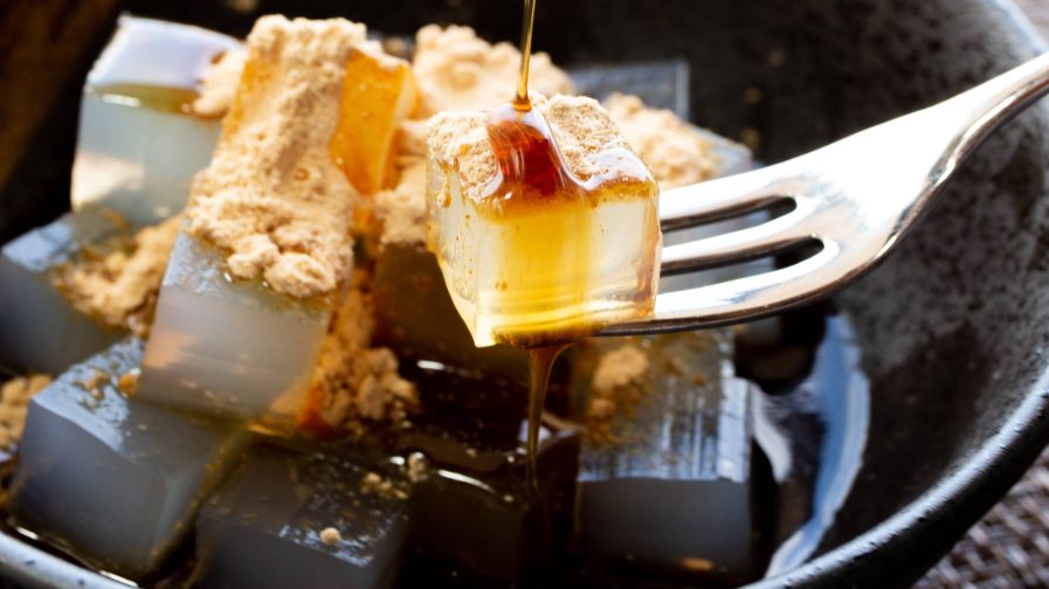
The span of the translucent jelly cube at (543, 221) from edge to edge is 23 mm.
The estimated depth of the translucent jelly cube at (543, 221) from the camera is 178 mm.
